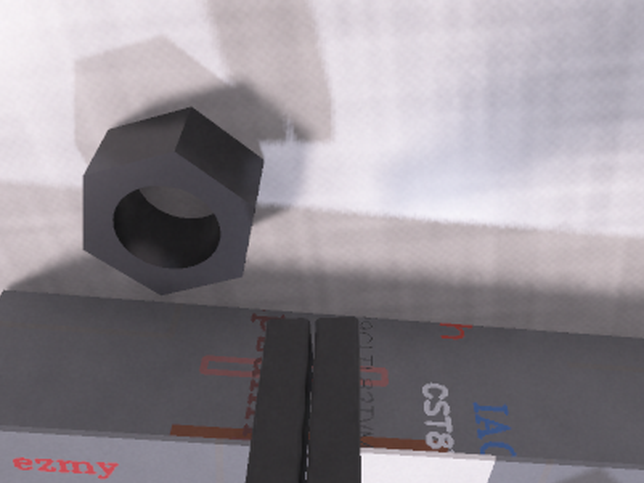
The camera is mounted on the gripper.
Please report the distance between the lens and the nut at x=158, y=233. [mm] 158 millimetres from the camera.
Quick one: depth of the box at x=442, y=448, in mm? Somewhere near 153 millimetres.
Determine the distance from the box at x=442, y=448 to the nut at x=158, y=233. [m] About 0.076 metres apart.
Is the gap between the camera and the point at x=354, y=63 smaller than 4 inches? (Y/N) N.
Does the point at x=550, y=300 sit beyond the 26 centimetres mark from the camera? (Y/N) N.
